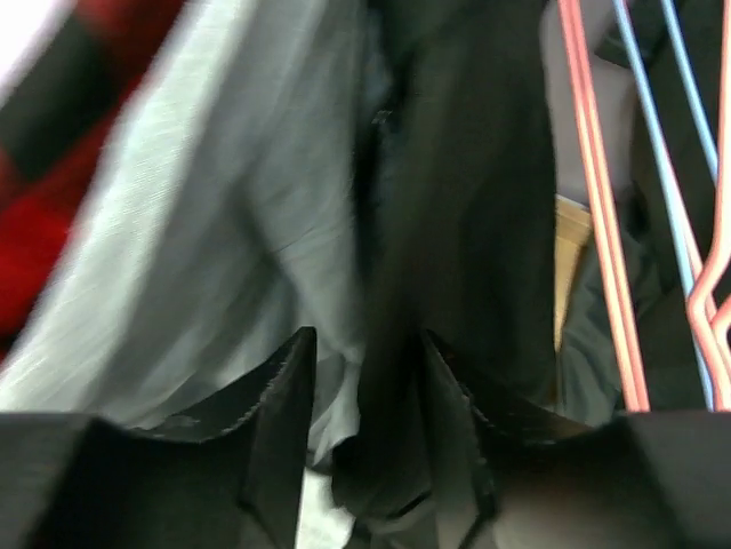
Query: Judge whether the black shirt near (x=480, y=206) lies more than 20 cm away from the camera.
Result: No.
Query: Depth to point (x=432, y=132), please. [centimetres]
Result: 12.6 cm.
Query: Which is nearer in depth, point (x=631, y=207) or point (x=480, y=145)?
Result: Point (x=480, y=145).
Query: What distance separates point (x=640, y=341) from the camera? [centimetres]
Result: 43.6 cm.
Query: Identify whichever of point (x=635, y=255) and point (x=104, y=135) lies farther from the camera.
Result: Point (x=635, y=255).
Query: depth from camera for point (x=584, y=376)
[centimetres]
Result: 46.0 cm.
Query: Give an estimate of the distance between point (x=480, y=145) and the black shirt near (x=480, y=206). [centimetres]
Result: 1.9 cm.
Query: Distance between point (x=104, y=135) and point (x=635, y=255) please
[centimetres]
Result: 50.0 cm.
